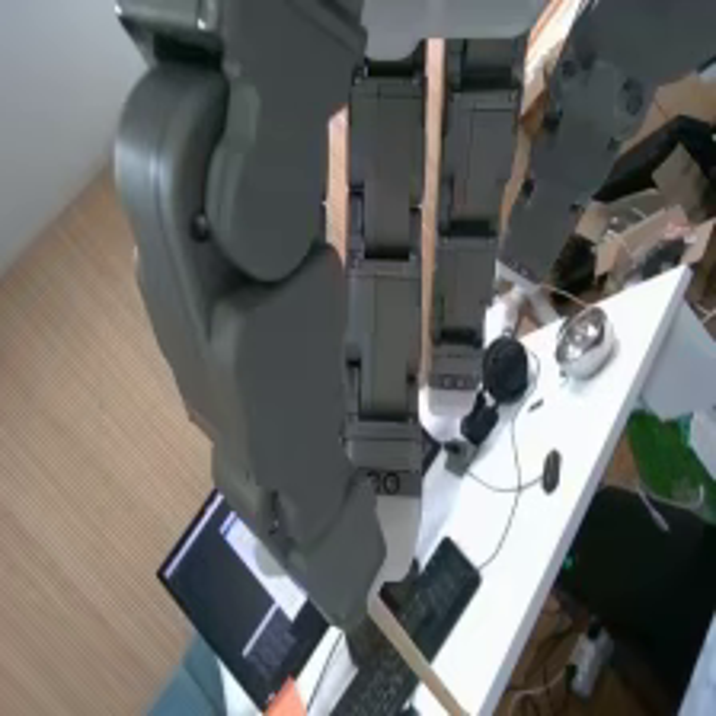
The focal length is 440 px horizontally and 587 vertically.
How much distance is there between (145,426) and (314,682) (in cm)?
189.6

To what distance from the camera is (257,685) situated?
0.872 m

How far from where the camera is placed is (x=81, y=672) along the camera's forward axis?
7.386ft

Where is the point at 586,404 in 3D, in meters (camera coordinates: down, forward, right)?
(0.064, 0.771, 0.396)

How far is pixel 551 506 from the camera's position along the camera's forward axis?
26.97 inches

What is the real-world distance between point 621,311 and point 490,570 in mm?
465

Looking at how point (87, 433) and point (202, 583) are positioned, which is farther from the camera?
point (87, 433)

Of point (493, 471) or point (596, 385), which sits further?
point (493, 471)

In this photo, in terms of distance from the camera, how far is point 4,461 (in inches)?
90.39

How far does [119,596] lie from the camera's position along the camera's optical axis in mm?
2337

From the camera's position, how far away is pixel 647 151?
2274 mm

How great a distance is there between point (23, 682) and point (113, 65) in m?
2.321

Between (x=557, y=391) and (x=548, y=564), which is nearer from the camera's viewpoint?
(x=548, y=564)

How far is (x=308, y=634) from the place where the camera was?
89.3 centimetres

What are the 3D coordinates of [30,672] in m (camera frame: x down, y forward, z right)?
(1.205, 2.201, -1.677)

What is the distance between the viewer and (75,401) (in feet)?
7.927

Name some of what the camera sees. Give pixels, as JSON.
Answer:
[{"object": "chopstick", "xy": [423, 660]}]

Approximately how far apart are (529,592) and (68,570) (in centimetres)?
253.0
